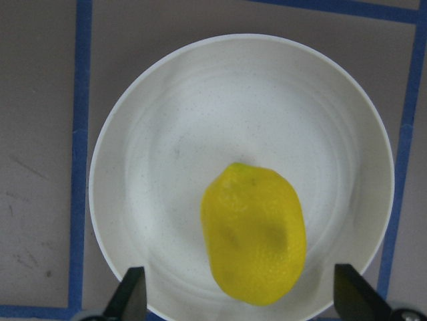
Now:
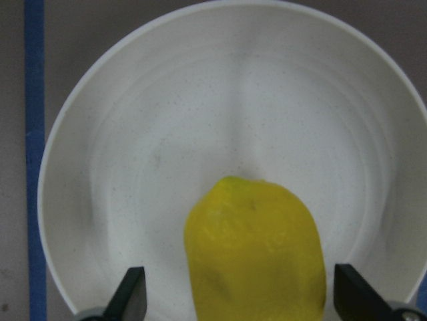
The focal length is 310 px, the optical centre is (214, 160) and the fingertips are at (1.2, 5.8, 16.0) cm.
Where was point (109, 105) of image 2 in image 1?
[142, 110]
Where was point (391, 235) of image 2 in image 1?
[358, 212]
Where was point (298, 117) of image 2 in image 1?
[286, 121]
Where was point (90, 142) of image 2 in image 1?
[126, 139]
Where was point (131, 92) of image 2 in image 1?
[158, 100]
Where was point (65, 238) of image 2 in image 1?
[106, 212]
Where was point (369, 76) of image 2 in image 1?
[338, 91]
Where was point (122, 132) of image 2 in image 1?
[150, 131]
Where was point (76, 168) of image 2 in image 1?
[115, 159]
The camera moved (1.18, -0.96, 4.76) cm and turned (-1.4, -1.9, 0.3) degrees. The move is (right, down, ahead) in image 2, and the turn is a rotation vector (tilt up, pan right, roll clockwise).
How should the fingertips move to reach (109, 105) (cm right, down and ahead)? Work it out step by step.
Same point in image 1: (142, 110)
Lens distortion: small
Without the rotation = (142, 110) rotated by (1.4, 1.9, -0.3) degrees = (152, 103)
Parallax in x = 152 - 109 = 43 px
Pixels from centre = 152 - 214 = -62 px
Depth = (focal length * move right - pixels from centre * move ahead) / parallax = (310 * 1.18 - (-62) * 4.76) / 43 = (365.8 - (-295.12)) / 43 = 660.92 / 43 = 15.4 cm
Right of the camera = (x - centre x) * depth / focal length = (109 - 214) * 15.4 / 310 = -5.2 cm
Down from the camera = (y - centre y) * depth / focal length = (105 - 160) * 15.4 / 310 = -2.7 cm
Offset = (right, down, depth) - fingertips = (-5.2, -2.7, 15.4) - (1.2, 5.8, 16.0) = (-6.4, -8.5, -0.6) cm
Would the fingertips close on that exact spot? no
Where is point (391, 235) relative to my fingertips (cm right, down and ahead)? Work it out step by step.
Same point in image 1: (358, 212)
Lens distortion: small
Without the rotation = (358, 212) rotated by (1.4, 1.9, -0.3) degrees = (370, 204)
Parallax in y = 204 - 235 = -31 px
Pixels from centre = 204 - 160 = 44 px
Depth = (focal length * move down - pixels from centre * move ahead) / parallax = (310 * (-0.96) - 44 * 4.76) / (-31) = (-297.6 - 209.44) / (-31) = -507.04 / (-31) = 16.4 cm
Right of the camera = (x - centre x) * depth / focal length = (391 - 214) * 16.4 / 310 = 9.4 cm
Down from the camera = (y - centre y) * depth / focal length = (235 - 160) * 16.4 / 310 = 4.0 cm
Offset = (right, down, depth) - fingertips = (9.4, 4.0, 16.4) - (1.2, 5.8, 16.0) = (8.2, -1.8, 0.4) cm
Would the fingertips close on that exact spot? no
